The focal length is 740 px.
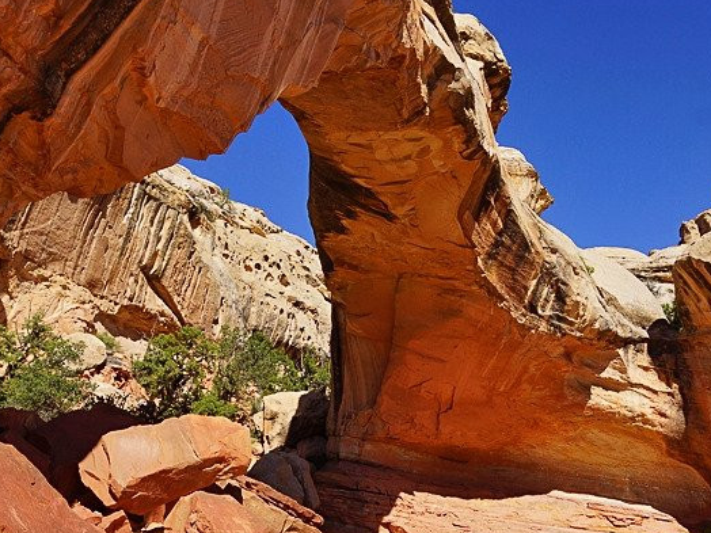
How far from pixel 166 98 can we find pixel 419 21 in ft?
15.6

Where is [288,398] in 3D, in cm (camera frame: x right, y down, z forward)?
(-164, 322, 1825)

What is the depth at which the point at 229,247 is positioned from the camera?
130 ft

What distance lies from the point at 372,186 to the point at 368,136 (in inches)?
51.1

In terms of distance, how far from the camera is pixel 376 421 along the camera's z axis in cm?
1537

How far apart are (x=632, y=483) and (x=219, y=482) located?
9.45m

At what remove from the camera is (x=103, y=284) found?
1266 inches

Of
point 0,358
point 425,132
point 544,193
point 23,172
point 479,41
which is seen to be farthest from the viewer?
point 0,358

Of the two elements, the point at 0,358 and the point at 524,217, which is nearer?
the point at 524,217

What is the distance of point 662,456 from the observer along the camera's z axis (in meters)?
15.1

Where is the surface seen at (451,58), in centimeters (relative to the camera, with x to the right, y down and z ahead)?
(143, -310, 1098)

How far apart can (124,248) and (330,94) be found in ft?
78.2

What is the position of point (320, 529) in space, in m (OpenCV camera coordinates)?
(-0.59, 4.52, 12.81)

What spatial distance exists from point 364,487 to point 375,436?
111cm

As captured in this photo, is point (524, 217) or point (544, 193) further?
point (544, 193)

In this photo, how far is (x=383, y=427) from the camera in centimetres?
1531

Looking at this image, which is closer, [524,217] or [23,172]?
[23,172]

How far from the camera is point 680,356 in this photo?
48.5 ft

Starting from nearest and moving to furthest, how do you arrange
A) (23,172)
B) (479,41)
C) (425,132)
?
1. (23,172)
2. (425,132)
3. (479,41)

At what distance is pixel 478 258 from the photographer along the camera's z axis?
1336 centimetres

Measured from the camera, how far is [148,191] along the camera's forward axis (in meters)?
33.6

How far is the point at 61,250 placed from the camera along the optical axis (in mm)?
30908

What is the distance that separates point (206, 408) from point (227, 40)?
14097 millimetres
